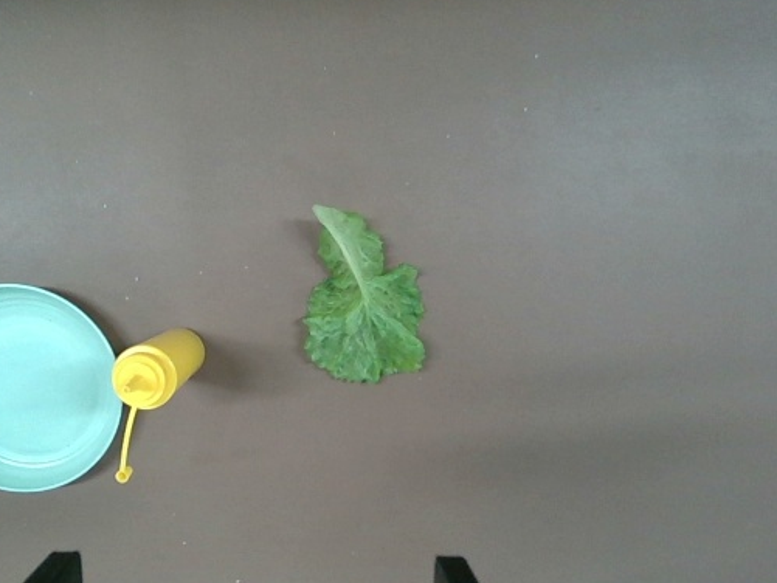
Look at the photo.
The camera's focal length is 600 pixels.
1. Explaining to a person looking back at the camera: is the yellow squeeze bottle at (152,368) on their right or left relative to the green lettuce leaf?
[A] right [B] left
[A] right
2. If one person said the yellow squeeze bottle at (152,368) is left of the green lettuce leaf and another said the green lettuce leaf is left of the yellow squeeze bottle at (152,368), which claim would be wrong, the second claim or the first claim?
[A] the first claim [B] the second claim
[B] the second claim
